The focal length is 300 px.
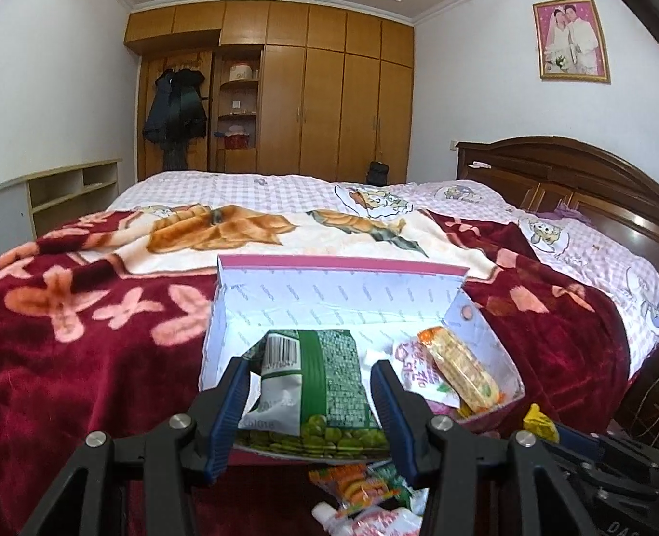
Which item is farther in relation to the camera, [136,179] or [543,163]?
[136,179]

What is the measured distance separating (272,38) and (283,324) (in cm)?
305.5

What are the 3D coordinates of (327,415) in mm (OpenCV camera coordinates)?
(0, 48, 89)

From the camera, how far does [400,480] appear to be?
17.5 centimetres

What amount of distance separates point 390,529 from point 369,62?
133.96 inches

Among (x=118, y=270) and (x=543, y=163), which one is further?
(x=543, y=163)

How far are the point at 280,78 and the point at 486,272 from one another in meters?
2.752

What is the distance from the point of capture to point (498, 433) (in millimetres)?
218

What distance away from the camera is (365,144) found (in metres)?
2.914

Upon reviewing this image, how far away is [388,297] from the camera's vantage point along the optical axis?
330 mm

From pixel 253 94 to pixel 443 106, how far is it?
1.977 meters

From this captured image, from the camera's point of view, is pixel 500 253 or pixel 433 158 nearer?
pixel 500 253

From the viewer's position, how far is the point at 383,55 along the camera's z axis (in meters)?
2.554

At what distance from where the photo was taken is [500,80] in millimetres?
1623

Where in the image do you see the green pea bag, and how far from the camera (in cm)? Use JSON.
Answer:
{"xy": [316, 393], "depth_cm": 9.2}

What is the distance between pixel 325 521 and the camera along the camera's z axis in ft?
0.492

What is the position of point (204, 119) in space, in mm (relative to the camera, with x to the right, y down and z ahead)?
(-1310, -1632, 2709)

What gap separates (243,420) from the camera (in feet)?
0.303
